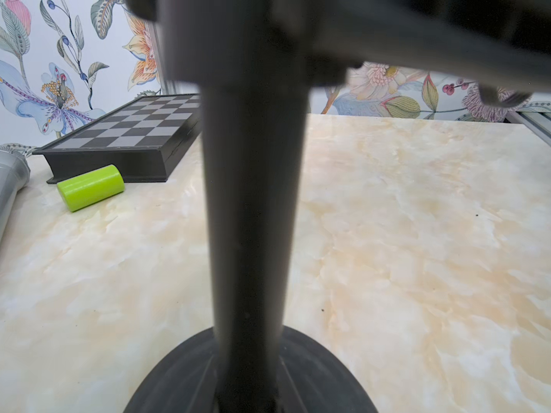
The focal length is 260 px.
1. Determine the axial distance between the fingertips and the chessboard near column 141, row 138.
11.2 inches.
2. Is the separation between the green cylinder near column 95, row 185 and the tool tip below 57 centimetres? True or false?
True.
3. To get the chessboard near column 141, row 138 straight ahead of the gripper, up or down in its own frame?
Up.
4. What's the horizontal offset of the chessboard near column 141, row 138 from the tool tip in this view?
5.4 inches left.
